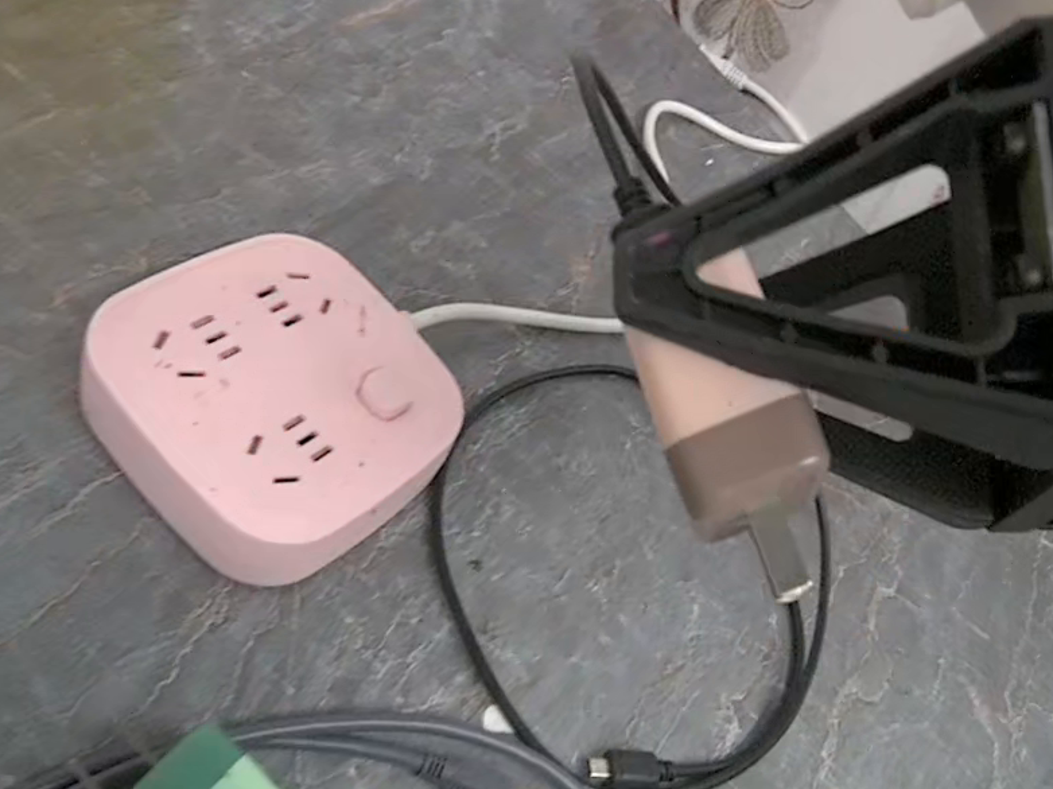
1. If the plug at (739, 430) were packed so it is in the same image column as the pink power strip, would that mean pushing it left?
Yes.
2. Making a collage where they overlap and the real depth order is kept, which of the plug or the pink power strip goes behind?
The pink power strip.
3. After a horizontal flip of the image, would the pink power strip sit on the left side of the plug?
No.
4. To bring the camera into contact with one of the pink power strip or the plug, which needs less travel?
The plug.
